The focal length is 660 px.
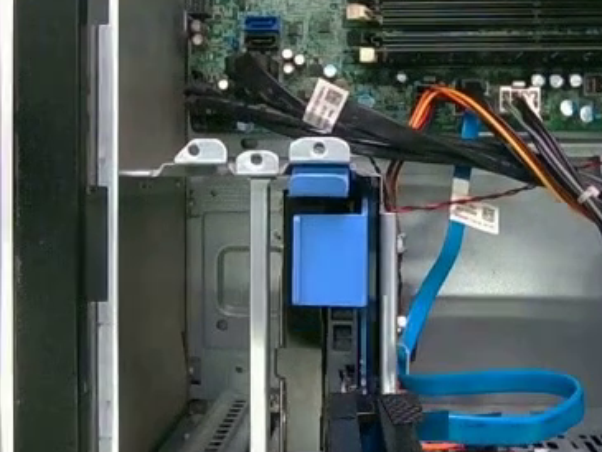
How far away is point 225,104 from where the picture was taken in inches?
11.12

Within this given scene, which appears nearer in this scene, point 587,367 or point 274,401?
point 274,401

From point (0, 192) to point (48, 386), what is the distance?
0.22 meters

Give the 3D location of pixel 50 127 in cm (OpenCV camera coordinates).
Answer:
(-6.7, -2.7, 17.7)

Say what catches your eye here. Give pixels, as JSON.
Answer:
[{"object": "blue ribbon cable", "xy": [497, 429]}]

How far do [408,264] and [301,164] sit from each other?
0.556 feet

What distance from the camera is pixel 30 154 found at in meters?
0.18

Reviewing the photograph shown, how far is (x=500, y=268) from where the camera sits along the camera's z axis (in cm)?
34.2

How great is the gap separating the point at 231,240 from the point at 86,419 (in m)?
0.17

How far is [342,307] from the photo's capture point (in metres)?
0.19

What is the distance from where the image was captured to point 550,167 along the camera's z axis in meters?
0.27

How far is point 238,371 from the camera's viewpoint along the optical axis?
1.160ft

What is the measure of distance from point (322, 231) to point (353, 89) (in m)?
0.15

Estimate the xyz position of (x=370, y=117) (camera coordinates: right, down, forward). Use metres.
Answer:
(0.028, -0.043, 0.257)

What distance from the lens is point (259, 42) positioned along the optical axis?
320 mm

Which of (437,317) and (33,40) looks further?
(437,317)

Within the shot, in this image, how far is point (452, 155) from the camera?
268 mm

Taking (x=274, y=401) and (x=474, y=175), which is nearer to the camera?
(x=274, y=401)
